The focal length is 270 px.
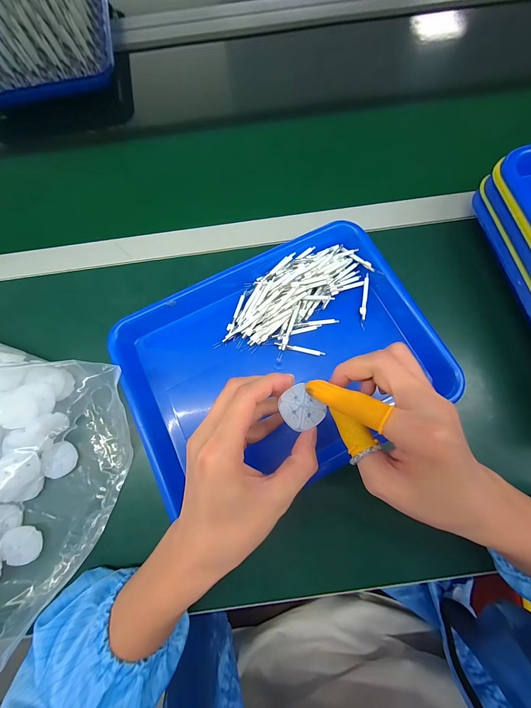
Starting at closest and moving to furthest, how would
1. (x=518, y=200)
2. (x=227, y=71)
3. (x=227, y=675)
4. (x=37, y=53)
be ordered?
(x=227, y=675) → (x=518, y=200) → (x=37, y=53) → (x=227, y=71)

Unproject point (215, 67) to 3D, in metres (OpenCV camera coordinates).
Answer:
(-0.300, -1.708, 1.619)

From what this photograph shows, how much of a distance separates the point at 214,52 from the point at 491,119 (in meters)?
1.665

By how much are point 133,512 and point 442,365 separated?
36.9 centimetres

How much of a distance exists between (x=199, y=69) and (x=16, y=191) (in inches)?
68.69

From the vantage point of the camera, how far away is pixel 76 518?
28.6cm

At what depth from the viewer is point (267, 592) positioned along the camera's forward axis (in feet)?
0.931

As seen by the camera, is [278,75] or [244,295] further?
[278,75]

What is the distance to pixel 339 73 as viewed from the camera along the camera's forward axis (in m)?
2.012

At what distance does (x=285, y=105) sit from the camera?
2007 millimetres

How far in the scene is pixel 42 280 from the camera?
0.360 metres

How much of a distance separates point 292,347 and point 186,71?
2.138 meters

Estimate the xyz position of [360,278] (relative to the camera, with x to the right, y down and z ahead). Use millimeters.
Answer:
(116, -93, 334)

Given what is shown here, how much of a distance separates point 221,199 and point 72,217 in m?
0.580

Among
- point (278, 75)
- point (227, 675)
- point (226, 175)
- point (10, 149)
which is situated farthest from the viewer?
point (278, 75)

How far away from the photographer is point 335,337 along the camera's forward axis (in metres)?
0.319

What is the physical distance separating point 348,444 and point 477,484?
0.083 metres

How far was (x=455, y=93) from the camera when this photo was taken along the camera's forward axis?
112.7 centimetres

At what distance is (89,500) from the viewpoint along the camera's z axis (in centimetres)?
29.0

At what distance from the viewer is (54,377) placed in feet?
0.963

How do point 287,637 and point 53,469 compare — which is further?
point 287,637

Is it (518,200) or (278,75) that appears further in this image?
(278,75)

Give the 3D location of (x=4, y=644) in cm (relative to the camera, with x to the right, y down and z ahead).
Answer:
(-22.2, 24.7, 23.1)
